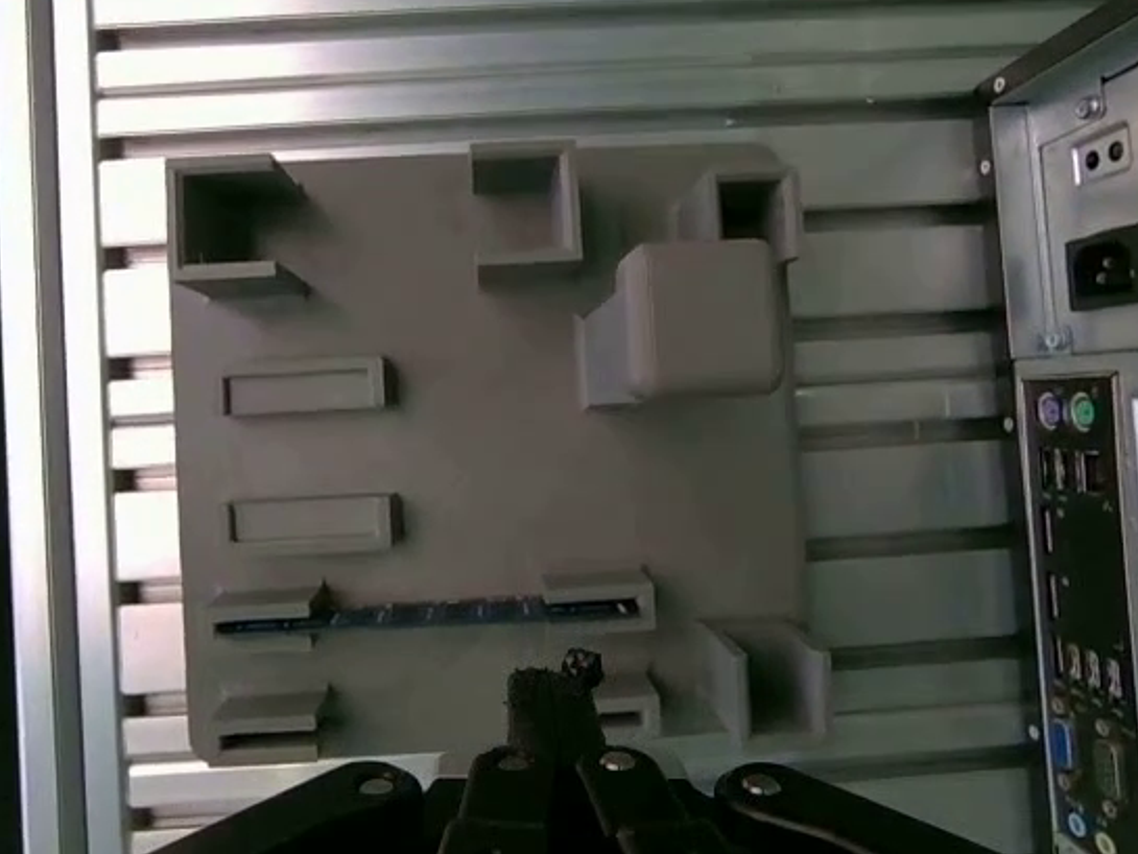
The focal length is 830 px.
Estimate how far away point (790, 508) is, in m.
0.291
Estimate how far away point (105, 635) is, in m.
0.289
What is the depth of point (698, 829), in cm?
9.5
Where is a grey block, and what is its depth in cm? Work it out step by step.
Pixel: (690, 326)
Opposite edges: (672, 245), (684, 394)
Size in the image = √((684 − 672)² + (394 − 245)²) = 149 px
Physical size ≈ 2.8 cm
Distance = focal length × physical size ÷ size in the image = 830 × 2.8 ÷ 149 = 15.6 cm
